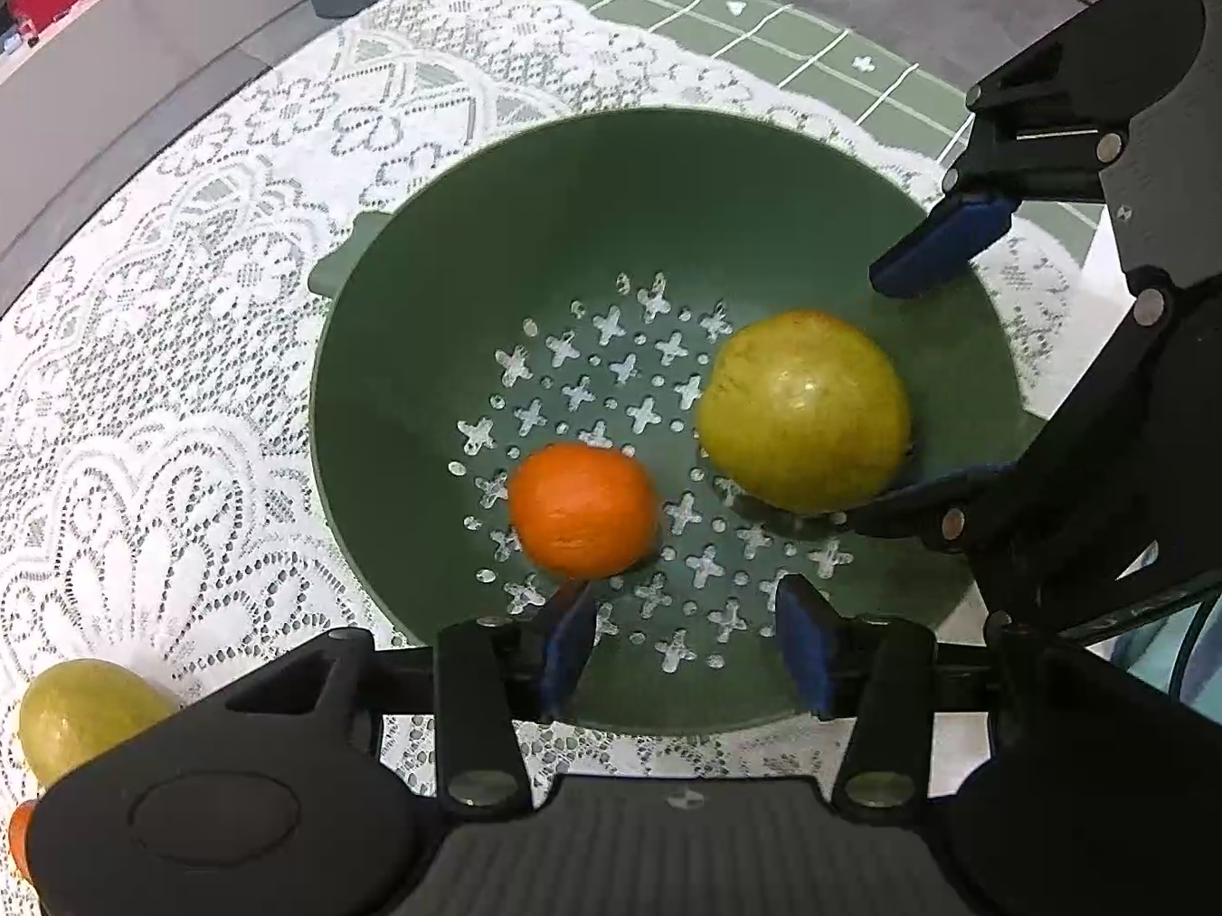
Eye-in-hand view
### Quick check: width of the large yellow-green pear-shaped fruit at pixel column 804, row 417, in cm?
That'd be about 6.5cm.

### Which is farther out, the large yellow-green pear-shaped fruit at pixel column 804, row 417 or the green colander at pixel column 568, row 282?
That would be the green colander.

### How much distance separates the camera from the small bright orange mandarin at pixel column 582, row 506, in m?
About 0.188m.

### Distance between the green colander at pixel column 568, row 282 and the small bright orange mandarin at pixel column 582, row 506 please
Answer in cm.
Around 10.8cm, point to point.

